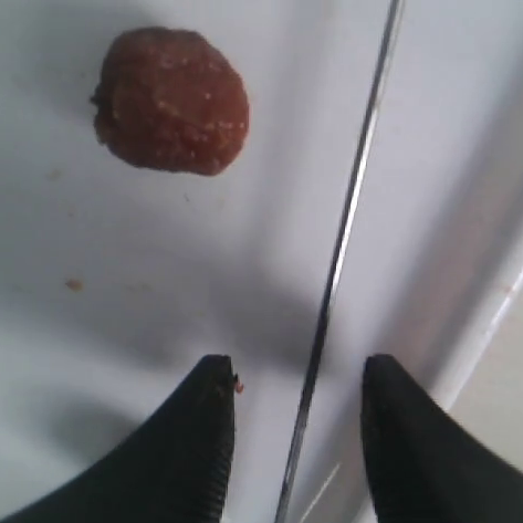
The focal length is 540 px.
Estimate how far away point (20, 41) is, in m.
0.112
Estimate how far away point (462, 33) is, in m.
0.107
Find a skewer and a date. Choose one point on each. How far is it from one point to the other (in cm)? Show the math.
Skewer: at (346, 210), depth: about 12.0 cm
Date: at (173, 100), depth: about 8.5 cm
Gap across the image: about 3.4 cm
Depth gap = 12.0 - 8.5 = 3.5 cm
Straight-line distance = sqrt(gap across the image^2 + depth gap^2) = sqrt(3.4^2 + 3.5^2) = 4.9 cm
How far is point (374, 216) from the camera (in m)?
0.120
